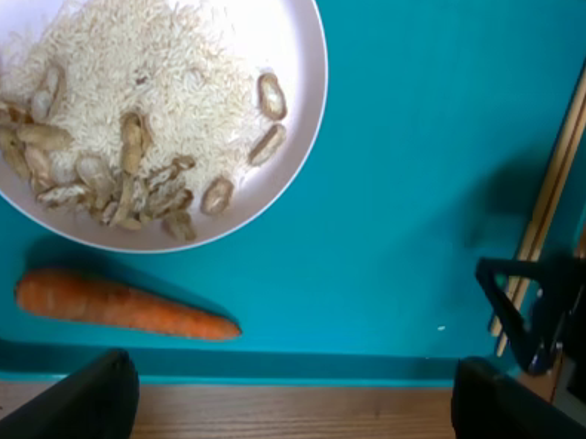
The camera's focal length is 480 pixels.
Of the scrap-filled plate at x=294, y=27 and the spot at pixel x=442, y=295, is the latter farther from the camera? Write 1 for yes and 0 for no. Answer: 1
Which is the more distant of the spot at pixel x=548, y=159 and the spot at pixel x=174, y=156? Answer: the spot at pixel x=548, y=159
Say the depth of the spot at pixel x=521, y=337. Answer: ~28.2 cm
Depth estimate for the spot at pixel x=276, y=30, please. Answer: ~26.0 cm
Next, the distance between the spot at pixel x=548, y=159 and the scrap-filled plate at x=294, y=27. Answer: ~21.3 cm
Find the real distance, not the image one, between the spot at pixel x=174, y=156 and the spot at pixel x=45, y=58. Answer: ~7.7 cm
